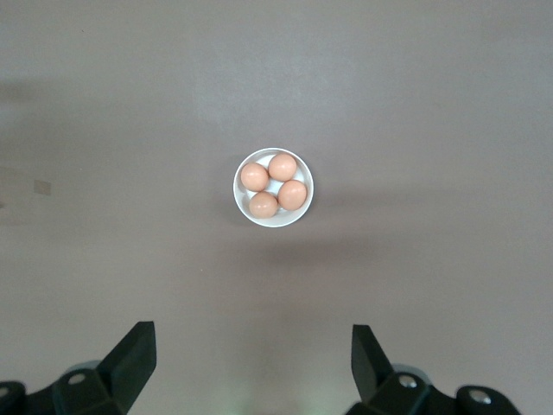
[INFO] point (411, 309) z distance from camera: 57.3 centimeters.
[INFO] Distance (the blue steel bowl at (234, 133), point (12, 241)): No blue steel bowl in view.
[INFO] point (446, 239) z-depth: 54.4 centimeters.
